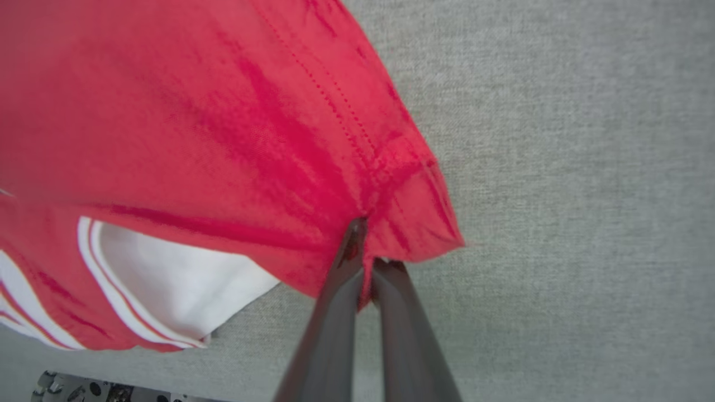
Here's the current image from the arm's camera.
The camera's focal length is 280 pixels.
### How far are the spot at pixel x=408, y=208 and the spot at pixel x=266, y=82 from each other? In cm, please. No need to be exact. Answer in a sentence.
The spot at pixel x=408, y=208 and the spot at pixel x=266, y=82 are 7 centimeters apart.

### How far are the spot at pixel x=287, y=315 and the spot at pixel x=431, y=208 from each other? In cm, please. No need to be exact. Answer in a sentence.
The spot at pixel x=287, y=315 and the spot at pixel x=431, y=208 are 8 centimeters apart.

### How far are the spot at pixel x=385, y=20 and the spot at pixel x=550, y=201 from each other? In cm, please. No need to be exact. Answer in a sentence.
The spot at pixel x=385, y=20 and the spot at pixel x=550, y=201 are 9 centimeters apart.

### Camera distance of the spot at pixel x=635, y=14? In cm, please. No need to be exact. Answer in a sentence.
From where the picture was taken, the spot at pixel x=635, y=14 is about 8 centimeters away.

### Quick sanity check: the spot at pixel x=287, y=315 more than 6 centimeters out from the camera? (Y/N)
Y

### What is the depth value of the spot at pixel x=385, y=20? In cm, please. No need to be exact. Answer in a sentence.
In camera coordinates, the spot at pixel x=385, y=20 has a depth of 9 centimeters.

